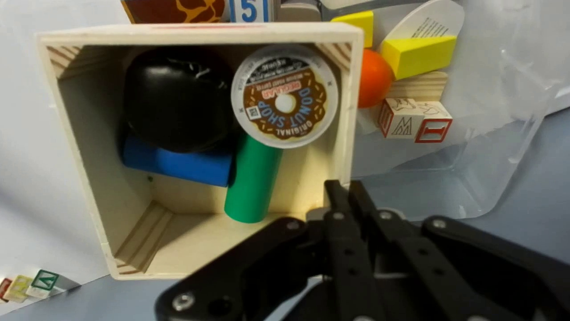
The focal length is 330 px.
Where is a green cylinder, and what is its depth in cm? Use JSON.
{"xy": [258, 157], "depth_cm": 20.0}
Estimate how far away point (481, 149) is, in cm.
32.0
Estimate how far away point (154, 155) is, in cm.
19.5
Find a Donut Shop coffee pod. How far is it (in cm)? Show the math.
Pixel: (283, 85)
Edge pixels: (231, 96), (338, 96)
Size in the image = 338 − 231 = 107 px
True size ≈ 5.1 cm
Depth = focal length × true size / size in the image = 330 × 5.1 / 107 = 15.7 cm
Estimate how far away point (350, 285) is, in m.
0.082
